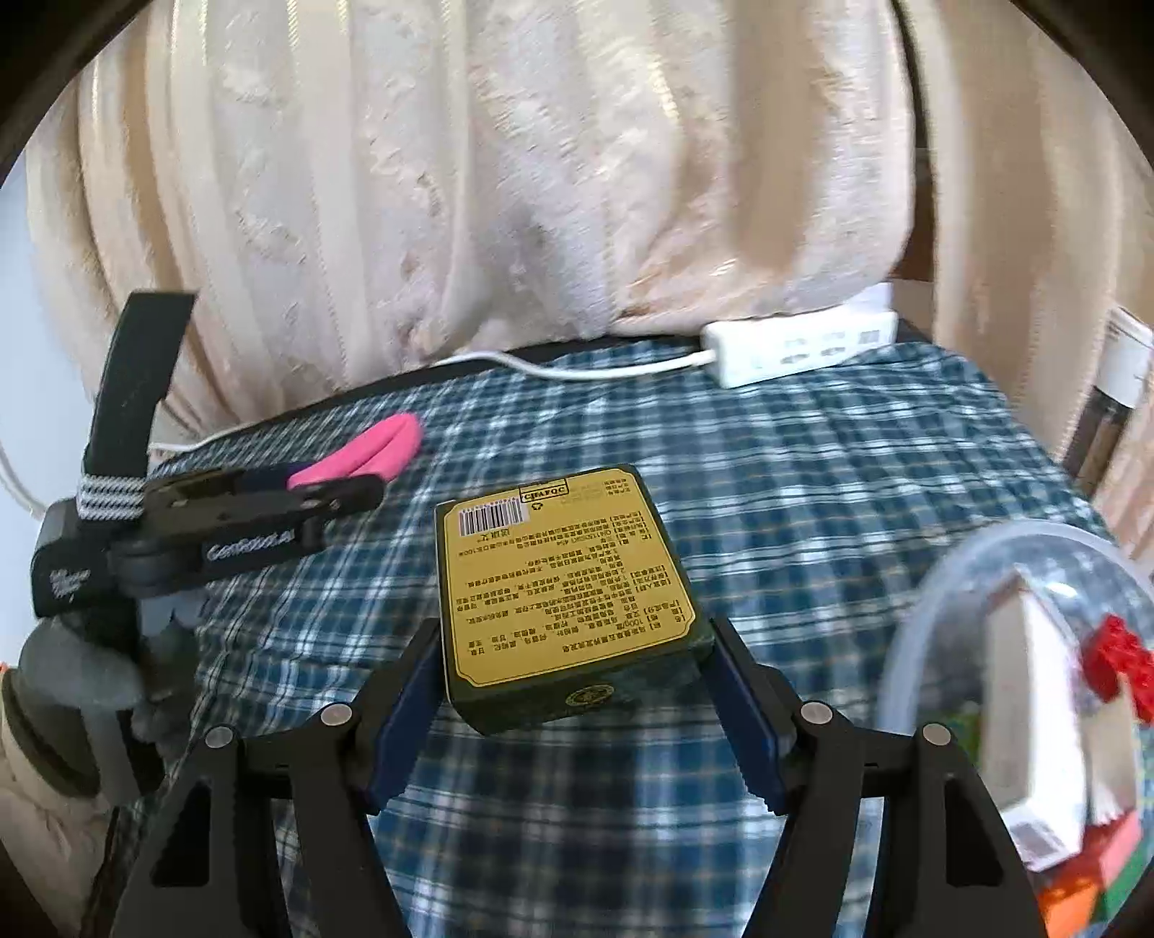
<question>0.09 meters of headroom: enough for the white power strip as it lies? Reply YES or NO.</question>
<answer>YES.</answer>
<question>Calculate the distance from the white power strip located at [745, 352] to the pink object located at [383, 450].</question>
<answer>The 3D distance between the white power strip located at [745, 352] and the pink object located at [383, 450] comes to 0.249 meters.</answer>
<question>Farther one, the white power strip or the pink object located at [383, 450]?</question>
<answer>Of the white power strip and the pink object located at [383, 450], the one farther from the camera is the white power strip.</answer>
